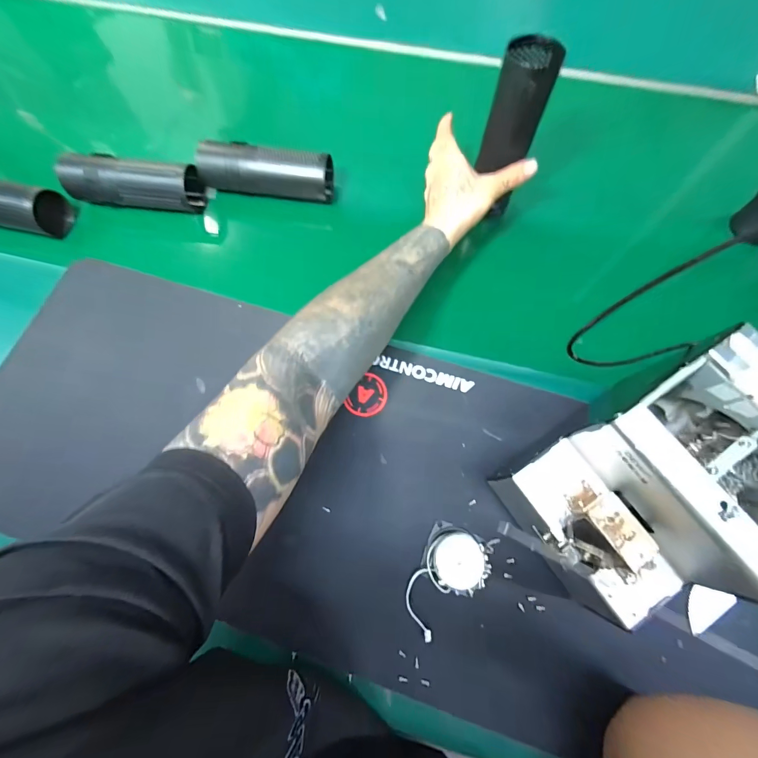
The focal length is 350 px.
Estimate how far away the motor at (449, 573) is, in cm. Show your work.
Opposite edges: (475, 535), (424, 642)
Actual size ≈ 10.4 cm
Size in the image = √((475 − 424)² + (642 − 535)²) = 119 px
Depth = focal length × actual size / size in the image = 350 × 10.4 / 119 = 30.6 cm
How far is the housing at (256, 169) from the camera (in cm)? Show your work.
Opposite edges: (194, 163), (333, 179)
Actual size ≈ 18.2 cm
Size in the image = √((333 − 194)² + (179 − 163)²) = 140 px
Depth = focal length × actual size / size in the image = 350 × 18.2 / 140 = 45.5 cm
